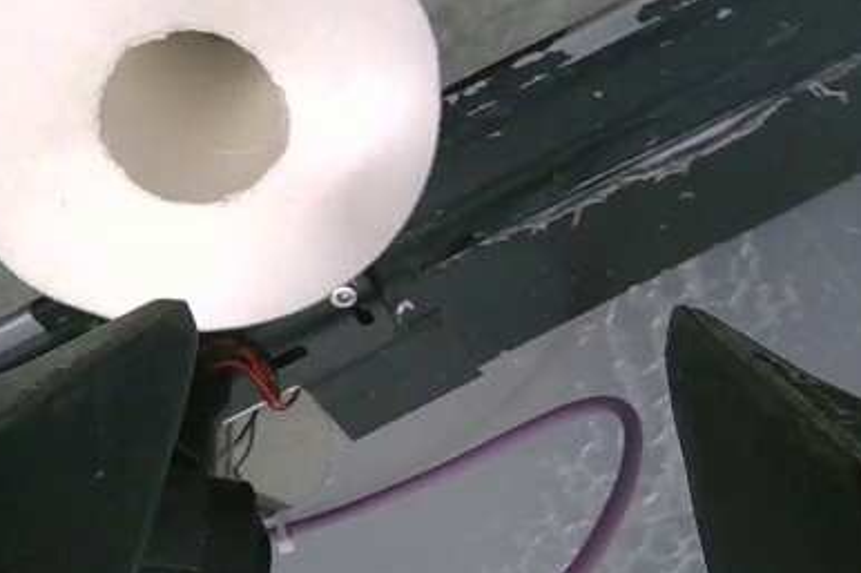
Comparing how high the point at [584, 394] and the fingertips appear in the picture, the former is lower.
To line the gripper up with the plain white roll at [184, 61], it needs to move 6.6 centimetres to the left.
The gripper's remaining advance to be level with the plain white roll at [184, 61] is 7.3 centimetres.
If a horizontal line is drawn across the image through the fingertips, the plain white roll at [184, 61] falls above it.
